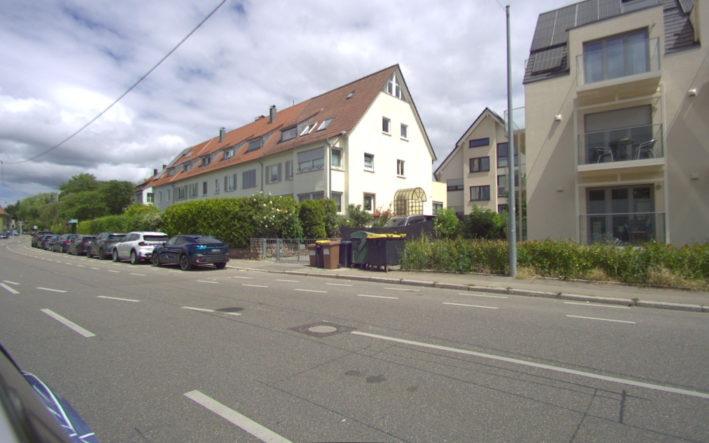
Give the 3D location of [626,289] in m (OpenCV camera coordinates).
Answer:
(6.83, 1.65, 9.05)

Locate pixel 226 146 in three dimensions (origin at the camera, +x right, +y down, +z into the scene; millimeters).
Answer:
(-13771, -8048, 41549)

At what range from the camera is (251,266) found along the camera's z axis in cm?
1700

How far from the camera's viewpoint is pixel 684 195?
40.4 feet

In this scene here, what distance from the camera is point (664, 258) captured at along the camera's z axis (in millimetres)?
9181

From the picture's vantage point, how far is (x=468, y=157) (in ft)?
119

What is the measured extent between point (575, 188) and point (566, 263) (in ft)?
16.3

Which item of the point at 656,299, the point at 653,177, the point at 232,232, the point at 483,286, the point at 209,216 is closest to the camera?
the point at 656,299

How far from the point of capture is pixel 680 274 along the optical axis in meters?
8.99

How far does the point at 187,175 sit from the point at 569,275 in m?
42.4

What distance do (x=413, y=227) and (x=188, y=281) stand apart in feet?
38.5

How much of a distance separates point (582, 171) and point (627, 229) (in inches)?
115

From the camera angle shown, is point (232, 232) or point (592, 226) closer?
point (592, 226)

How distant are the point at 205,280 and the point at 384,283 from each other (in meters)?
6.08

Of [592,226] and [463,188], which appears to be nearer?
[592,226]

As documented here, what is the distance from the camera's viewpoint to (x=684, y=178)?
1235 cm

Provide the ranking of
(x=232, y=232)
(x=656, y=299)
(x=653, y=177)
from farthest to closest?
(x=232, y=232) > (x=653, y=177) > (x=656, y=299)

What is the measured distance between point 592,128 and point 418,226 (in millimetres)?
9125

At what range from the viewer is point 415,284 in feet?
35.6

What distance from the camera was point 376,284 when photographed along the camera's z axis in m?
11.5

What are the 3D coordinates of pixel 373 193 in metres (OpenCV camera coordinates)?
(1.79, -1.84, 26.49)

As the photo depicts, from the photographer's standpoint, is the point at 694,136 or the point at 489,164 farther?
the point at 489,164

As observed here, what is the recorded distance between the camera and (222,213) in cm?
2033
